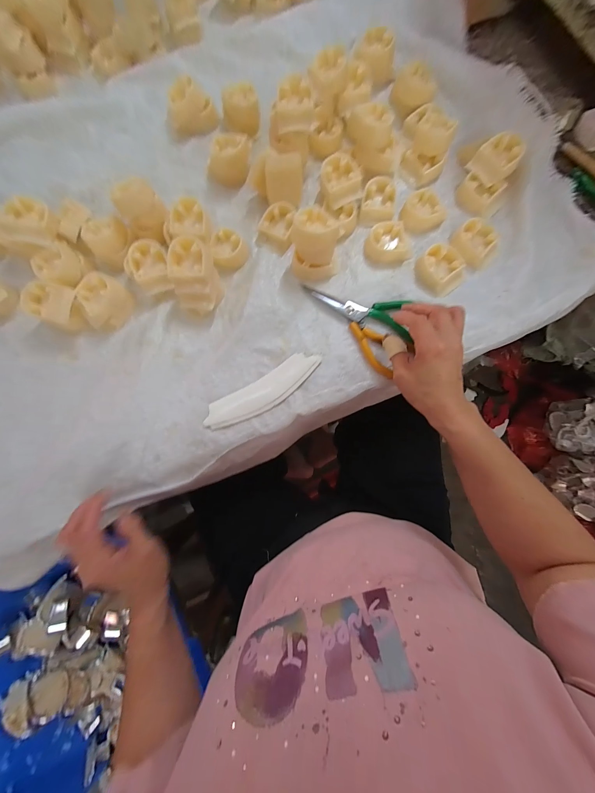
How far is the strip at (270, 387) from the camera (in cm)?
33.8
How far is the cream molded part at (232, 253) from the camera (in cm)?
36.8
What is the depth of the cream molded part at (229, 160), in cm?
38.5
